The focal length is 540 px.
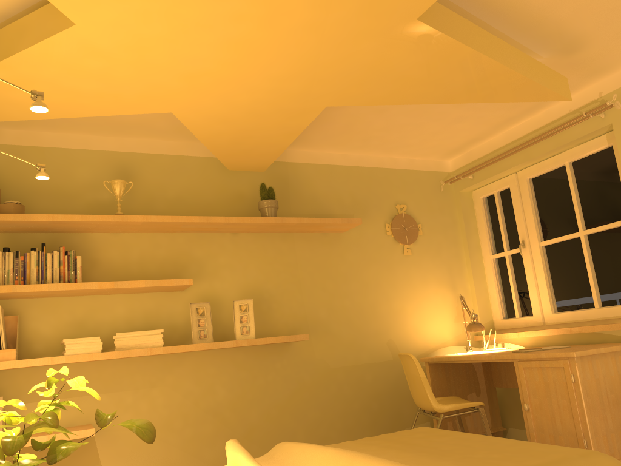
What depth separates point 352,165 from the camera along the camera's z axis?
4417 mm

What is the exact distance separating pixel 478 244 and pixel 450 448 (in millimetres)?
2774

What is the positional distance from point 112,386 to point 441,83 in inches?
102

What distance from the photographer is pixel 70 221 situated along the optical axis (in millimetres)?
3125

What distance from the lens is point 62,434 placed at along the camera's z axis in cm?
285

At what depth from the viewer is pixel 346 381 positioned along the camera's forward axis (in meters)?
3.95

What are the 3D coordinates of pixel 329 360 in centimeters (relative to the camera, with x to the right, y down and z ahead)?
(14, 93, 393)

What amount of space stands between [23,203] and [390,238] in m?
2.67

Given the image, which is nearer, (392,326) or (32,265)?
(32,265)

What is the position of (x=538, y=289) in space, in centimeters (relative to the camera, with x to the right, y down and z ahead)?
(177, 44, 417)

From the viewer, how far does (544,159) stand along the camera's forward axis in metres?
4.11

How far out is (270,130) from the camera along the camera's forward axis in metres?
3.17

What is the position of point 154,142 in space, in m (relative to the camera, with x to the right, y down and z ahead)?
(-1.09, -0.63, 3.74)

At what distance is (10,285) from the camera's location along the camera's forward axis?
2908 mm

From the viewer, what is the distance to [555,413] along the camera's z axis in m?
3.05

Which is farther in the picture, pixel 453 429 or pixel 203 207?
pixel 453 429

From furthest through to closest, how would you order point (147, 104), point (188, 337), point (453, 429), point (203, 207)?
point (453, 429), point (203, 207), point (188, 337), point (147, 104)

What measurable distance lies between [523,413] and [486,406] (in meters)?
1.01

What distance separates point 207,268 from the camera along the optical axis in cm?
370

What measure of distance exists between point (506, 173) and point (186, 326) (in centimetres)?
277

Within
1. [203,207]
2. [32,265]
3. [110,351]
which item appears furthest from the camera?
[203,207]

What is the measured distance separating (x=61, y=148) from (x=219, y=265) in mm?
1272

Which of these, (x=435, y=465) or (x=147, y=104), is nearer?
(x=435, y=465)
